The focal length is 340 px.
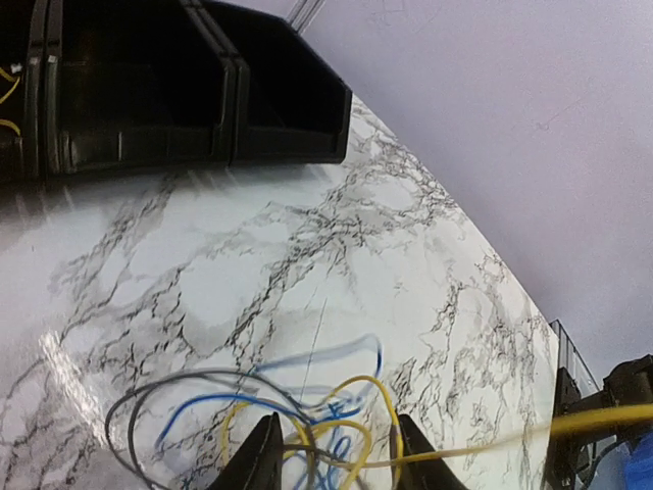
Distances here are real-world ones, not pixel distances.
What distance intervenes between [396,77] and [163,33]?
39.2 cm

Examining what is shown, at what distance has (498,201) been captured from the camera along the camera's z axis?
1.634 feet

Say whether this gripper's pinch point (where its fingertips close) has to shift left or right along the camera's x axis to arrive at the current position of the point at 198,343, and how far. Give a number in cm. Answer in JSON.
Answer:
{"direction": "left", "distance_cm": 7.3}

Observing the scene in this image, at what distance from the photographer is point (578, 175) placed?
41.6cm

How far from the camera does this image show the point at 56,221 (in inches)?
6.04

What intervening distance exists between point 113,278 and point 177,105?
151mm

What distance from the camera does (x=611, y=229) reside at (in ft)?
1.346

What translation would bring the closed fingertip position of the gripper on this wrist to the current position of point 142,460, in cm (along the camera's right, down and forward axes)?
(-8.8, 4.2, 2.7)

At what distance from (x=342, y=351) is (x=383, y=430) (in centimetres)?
6.0

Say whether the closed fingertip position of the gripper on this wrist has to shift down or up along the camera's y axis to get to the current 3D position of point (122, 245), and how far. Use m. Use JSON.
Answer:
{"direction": "up", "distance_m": 0.057}

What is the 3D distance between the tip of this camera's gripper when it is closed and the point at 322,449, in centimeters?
10.0

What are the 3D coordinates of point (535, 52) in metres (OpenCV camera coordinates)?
(0.296, -0.291, 0.386)

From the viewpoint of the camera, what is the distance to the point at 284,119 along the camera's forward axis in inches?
12.87

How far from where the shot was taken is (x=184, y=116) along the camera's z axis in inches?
9.09

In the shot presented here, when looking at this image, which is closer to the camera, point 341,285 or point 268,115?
point 341,285

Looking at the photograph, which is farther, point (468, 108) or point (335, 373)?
point (468, 108)

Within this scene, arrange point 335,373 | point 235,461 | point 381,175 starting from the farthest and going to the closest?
point 381,175 → point 335,373 → point 235,461

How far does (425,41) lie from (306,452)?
56.2 centimetres

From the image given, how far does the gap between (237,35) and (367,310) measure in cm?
29.7

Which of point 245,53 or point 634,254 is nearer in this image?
point 245,53

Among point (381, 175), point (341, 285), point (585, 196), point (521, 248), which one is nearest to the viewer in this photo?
point (341, 285)

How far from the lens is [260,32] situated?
0.306 m

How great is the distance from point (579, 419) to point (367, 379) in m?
0.315

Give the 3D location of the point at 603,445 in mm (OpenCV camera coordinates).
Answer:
(436, 312, 375)

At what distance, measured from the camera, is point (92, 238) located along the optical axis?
0.535 feet

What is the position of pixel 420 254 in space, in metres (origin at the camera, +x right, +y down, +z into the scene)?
(0.090, 0.003, 0.345)

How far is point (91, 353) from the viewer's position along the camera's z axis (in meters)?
0.133
